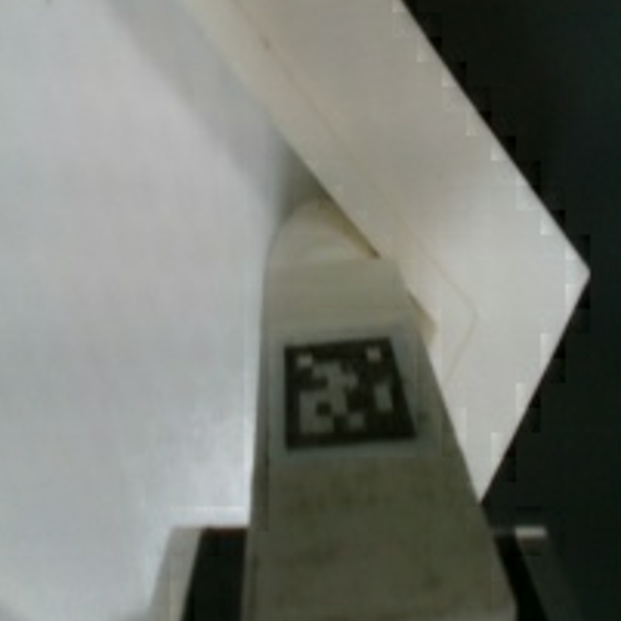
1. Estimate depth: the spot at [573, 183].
Roughly 139 millimetres.
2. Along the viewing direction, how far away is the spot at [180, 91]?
Roughly 128 millimetres.
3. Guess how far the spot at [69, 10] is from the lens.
Close to 123 millimetres.
